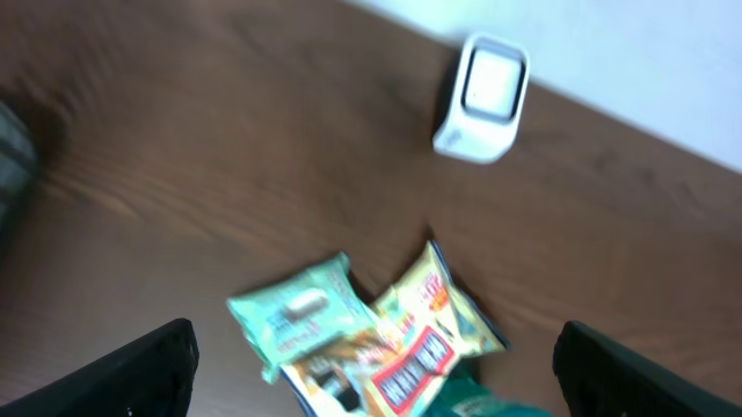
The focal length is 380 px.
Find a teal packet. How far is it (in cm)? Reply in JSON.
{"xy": [305, 312], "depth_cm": 36.0}
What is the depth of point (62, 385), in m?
0.064
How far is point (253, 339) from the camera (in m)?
0.348
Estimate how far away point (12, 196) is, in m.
0.315
